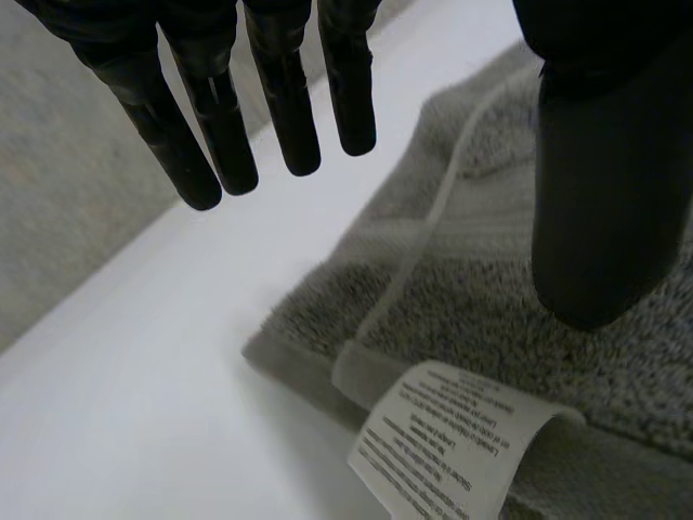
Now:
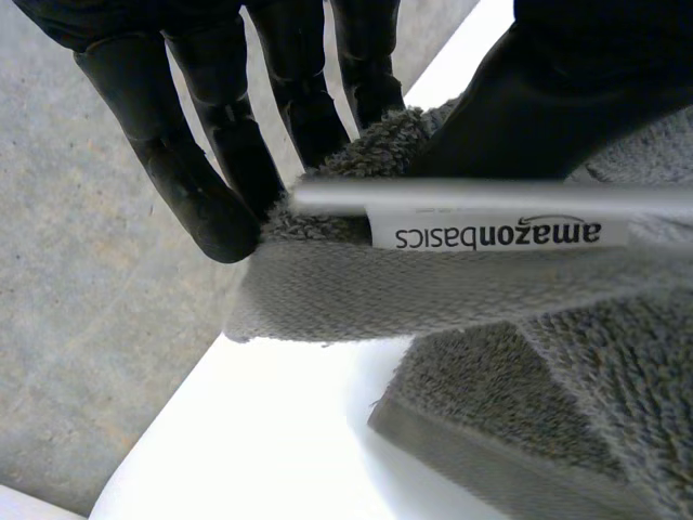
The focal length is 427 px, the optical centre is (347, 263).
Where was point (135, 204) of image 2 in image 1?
[43, 131]
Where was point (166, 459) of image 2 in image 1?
[38, 353]
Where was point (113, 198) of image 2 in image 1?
[20, 121]
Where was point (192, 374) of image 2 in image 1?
[75, 292]
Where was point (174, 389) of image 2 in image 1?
[56, 303]
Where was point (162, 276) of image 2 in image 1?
[60, 201]
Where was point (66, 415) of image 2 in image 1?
out of view
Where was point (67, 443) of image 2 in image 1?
out of view
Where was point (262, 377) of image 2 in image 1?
[133, 291]
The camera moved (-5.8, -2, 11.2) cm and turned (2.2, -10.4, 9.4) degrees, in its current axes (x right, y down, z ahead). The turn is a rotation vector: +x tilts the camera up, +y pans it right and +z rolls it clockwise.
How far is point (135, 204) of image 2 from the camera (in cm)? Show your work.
In image 1: (43, 131)
Lens distortion: small
Without the rotation = (43, 131) rotated by (-2.2, 10.4, -9.4) degrees = (136, 201)
Parallax in y = 201 - 204 = -3 px, too small to triangulate
Estimated depth ≈ 47.2 cm
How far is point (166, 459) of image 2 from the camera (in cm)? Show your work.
In image 1: (38, 353)
Lens distortion: small
Without the rotation = (38, 353) rotated by (-2.2, 10.4, -9.4) degrees = (158, 399)
Parallax in y = 399 - 459 = -60 px
Pixels from centre = 399 - 263 = 136 px
Depth = (focal length × move down - pixels from centre × move ahead) / parallax = (427 × (-2) - 136 × 11.2) / (-60) = (-854 - 1523.2) / (-60) = -2377.2 / (-60) = 39.6 cm
